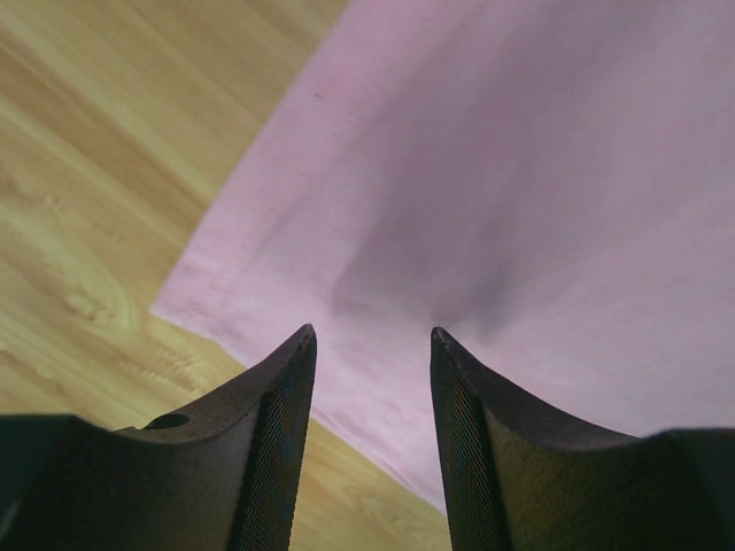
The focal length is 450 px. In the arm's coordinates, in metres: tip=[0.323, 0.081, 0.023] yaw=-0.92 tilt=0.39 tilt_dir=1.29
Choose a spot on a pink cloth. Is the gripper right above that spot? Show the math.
Pink cloth: at (503, 172)
Going straight down, the gripper lands at: (381, 315)
Offset right in the image ≈ 0.034 m
Offset up in the image ≈ 0.057 m
Image right, in the arm's axes = (cos(yaw), sin(yaw)) = (cos(-0.92), sin(-0.92)) = (0.606, -0.796)
Image up, in the arm's axes = (-sin(yaw), cos(yaw)) = (0.796, 0.606)
Move = offset right × image right + offset up × image up = 0.034 × (0.606, -0.796) + 0.057 × (0.796, 0.606) = (0.066, 0.007) m
Goal = tip + move = (0.323, 0.081) + (0.066, 0.007) = (0.389, 0.088) m
Length of the move = √(0.066² + 0.007²) = 0.066 m
Lined up (within 0.02 m)? 0.066 ≥ 0.02, so no
